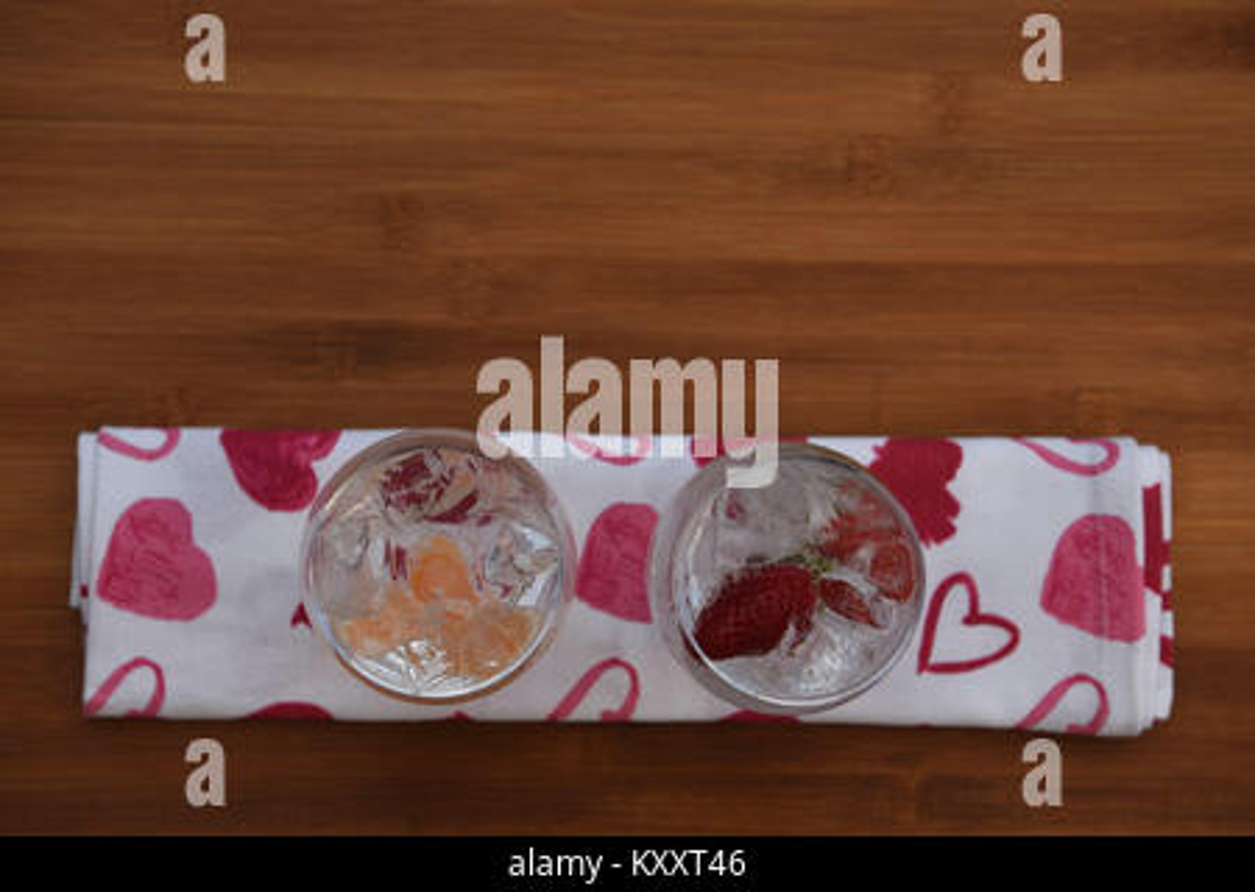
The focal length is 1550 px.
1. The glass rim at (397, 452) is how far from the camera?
Its depth is about 495 millimeters.
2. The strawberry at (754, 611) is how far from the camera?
Its depth is about 475 millimeters.
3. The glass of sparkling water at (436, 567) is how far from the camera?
Its depth is about 488 millimeters.
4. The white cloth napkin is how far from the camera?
Its depth is about 522 millimeters.
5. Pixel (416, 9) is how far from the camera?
Its depth is about 545 millimeters.
